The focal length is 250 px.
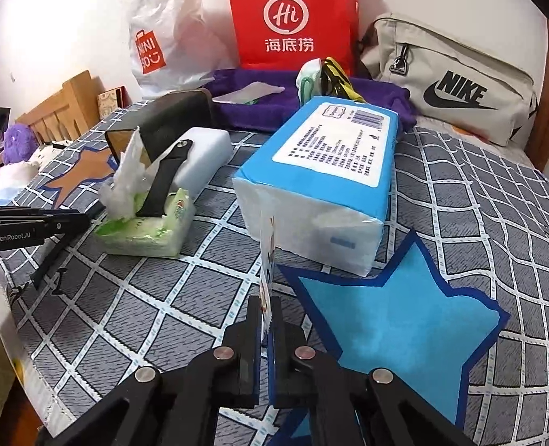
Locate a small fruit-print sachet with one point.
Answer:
(267,264)

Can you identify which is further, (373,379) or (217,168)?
(217,168)

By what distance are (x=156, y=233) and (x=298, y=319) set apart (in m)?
0.110

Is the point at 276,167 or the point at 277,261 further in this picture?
the point at 277,261

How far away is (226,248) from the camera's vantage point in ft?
0.575

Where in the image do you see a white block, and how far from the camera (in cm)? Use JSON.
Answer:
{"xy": [203, 154], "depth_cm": 21.7}

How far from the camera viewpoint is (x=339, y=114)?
0.192 meters

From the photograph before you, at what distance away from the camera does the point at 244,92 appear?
0.394 metres

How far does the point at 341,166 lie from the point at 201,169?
0.428 ft

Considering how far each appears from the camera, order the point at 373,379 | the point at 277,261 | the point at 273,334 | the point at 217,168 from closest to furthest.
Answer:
1. the point at 373,379
2. the point at 273,334
3. the point at 277,261
4. the point at 217,168

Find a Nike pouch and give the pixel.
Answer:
(457,82)

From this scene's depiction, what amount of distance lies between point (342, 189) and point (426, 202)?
12.5 centimetres

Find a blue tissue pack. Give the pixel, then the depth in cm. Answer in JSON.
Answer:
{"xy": [323, 178], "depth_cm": 13.4}

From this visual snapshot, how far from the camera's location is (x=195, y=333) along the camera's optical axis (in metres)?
0.133

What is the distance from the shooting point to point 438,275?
0.475 ft

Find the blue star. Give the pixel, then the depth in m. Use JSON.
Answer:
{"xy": [400, 328], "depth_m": 0.123}

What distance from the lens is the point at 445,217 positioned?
182mm

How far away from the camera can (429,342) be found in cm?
11.3

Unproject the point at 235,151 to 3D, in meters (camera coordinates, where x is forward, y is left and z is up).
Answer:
(0.270, 0.044, 0.080)

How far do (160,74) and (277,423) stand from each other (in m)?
0.589

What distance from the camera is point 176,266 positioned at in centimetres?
16.7

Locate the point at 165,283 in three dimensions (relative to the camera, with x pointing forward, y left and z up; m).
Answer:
(0.157, 0.075, -0.041)
